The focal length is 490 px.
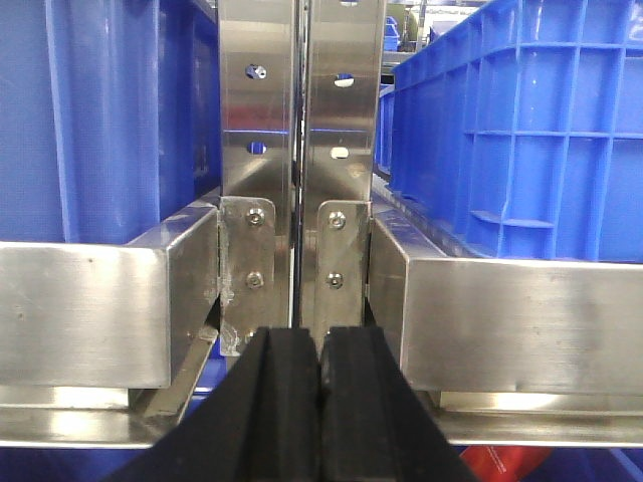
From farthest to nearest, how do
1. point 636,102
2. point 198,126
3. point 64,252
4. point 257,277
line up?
point 198,126
point 257,277
point 636,102
point 64,252

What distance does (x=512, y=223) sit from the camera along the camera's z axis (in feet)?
0.959

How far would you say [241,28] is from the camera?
32.4 cm

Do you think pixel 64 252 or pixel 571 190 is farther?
pixel 571 190

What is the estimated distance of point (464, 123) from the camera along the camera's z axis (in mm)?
370

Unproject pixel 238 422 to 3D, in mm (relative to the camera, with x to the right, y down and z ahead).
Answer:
(-11, 32, 78)

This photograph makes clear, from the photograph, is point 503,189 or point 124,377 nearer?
point 124,377

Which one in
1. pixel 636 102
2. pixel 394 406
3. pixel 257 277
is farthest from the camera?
pixel 257 277

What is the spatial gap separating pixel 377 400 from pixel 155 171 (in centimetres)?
26.5

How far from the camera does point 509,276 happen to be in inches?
9.11

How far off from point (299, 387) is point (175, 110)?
295 mm

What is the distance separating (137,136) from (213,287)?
0.108 m

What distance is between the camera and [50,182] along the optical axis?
269 millimetres

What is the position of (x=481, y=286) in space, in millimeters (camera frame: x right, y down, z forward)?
(80, 32, 231)

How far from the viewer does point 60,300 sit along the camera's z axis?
0.228 metres

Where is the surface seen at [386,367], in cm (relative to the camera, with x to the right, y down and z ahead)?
(1.4, 2.8, 9.4)

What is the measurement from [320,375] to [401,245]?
0.188 m

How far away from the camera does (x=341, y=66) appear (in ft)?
1.074

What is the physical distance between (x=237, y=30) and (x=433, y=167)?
0.224 m

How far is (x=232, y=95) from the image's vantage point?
1.005 feet

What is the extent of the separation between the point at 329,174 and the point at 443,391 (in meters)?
0.148

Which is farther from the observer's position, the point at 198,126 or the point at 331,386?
the point at 198,126

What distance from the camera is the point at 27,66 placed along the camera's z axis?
0.253 meters
